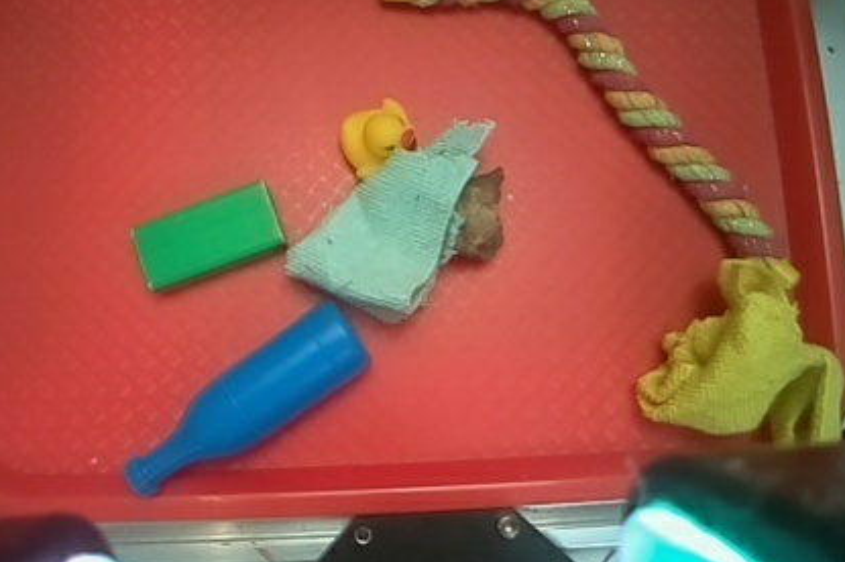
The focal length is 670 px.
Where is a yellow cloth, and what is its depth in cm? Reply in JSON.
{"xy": [744, 359], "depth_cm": 23.8}
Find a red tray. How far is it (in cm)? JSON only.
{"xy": [33, 5], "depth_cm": 30.4}
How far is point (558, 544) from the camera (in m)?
0.272
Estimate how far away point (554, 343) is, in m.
0.294
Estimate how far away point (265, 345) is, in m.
0.275
